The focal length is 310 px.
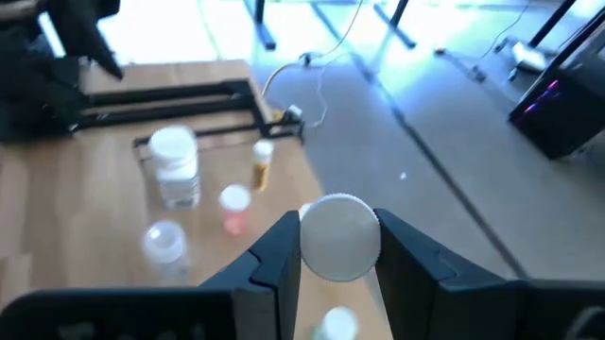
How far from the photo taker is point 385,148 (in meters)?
1.877

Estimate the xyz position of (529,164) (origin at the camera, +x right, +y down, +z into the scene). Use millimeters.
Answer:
(1524, -41, 2092)

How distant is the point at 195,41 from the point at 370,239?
2.203 metres

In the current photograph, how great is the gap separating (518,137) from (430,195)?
3.587ft

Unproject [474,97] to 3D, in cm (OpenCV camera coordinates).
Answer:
(133.1, -58.9, 245.1)

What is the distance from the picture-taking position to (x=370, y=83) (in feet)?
7.398

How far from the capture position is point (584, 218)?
6.200 feet

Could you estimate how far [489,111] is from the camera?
7.799 feet

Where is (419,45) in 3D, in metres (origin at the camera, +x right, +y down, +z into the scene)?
(1.000, -1.135, 2.761)

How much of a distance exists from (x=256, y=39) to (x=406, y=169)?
4.737 ft

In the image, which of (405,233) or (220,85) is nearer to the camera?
(405,233)

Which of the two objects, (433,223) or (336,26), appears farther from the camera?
(336,26)

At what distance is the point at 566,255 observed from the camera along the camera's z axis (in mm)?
1685

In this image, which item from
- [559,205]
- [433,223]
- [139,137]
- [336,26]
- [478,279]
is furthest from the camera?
[336,26]

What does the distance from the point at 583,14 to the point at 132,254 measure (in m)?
4.467

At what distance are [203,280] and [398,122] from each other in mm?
1952

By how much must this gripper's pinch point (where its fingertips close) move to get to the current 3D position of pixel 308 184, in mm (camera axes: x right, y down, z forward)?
(-11, -1, 269)

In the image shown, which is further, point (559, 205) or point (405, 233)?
point (559, 205)

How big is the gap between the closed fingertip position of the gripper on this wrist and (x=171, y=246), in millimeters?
186

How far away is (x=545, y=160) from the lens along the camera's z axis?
216.0cm

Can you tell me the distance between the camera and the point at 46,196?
0.447 m

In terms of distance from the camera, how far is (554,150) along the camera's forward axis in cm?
219.7

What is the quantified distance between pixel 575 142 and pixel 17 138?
2794 mm

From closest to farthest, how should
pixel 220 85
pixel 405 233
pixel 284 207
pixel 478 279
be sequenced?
pixel 478 279 → pixel 405 233 → pixel 284 207 → pixel 220 85

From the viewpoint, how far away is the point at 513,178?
6.462 feet

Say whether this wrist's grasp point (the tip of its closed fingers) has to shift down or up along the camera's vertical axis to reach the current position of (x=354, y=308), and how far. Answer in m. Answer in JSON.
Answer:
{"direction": "down", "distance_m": 0.118}

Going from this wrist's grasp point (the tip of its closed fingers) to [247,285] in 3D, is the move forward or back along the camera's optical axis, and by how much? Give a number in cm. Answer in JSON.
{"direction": "back", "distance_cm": 5.1}
